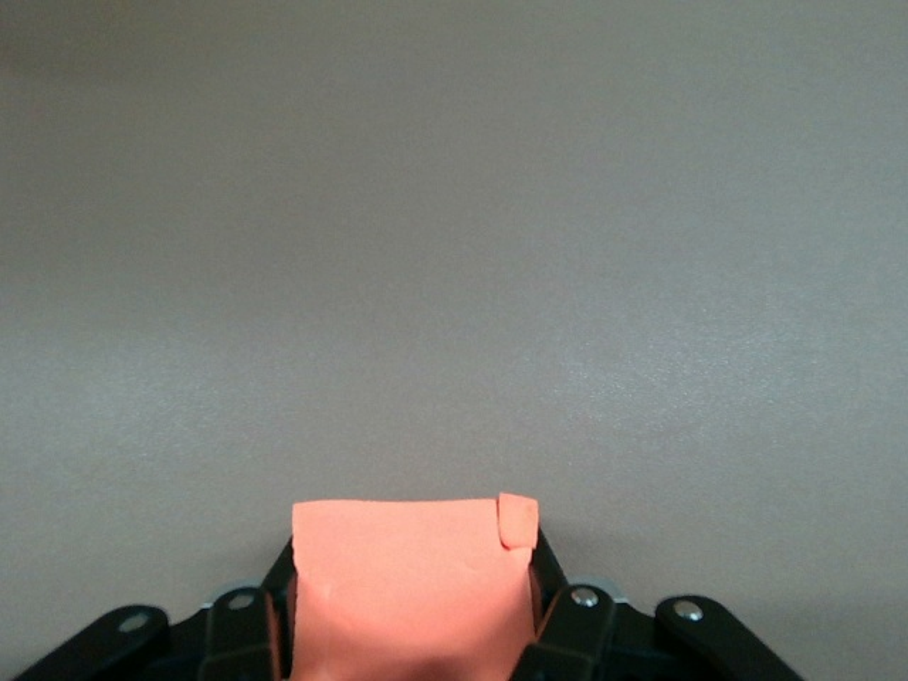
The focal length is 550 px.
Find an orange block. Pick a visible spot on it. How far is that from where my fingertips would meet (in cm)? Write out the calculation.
Where the fingertips would meet: pixel (421, 542), depth: about 16.4 cm
Orange block: pixel (414, 588), depth: about 12.6 cm
Forward = object depth - fingertip depth = 12.6 - 16.4 = -3.8 cm
Right of the fingertips: about 0.1 cm
Down from the fingertips: about -0.3 cm
Distance = sqrt(forward^2 + right^2 + down^2) = sqrt((-3.8)^2 + 0.1^2 + (-0.3)^2) = 3.8 cm
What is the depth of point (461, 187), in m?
0.237
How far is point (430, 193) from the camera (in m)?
0.236
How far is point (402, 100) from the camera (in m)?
0.250
